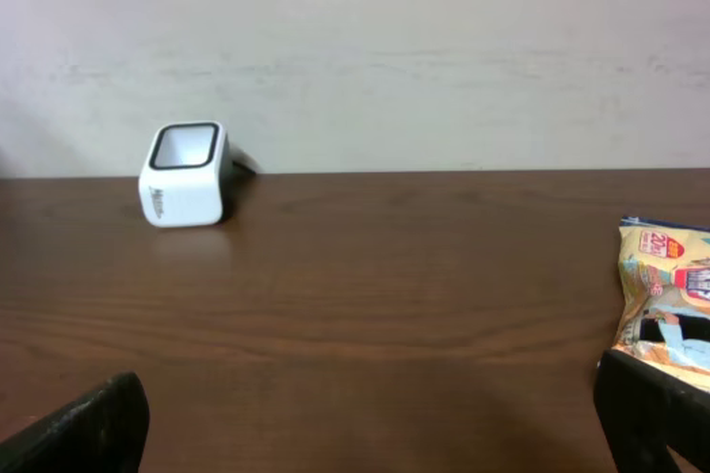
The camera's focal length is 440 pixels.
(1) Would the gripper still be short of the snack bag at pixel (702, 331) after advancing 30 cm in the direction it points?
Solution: No.
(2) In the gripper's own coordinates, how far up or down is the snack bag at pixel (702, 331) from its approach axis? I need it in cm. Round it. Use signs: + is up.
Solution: -9
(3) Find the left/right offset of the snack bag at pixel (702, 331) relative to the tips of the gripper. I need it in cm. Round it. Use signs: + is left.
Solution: -21
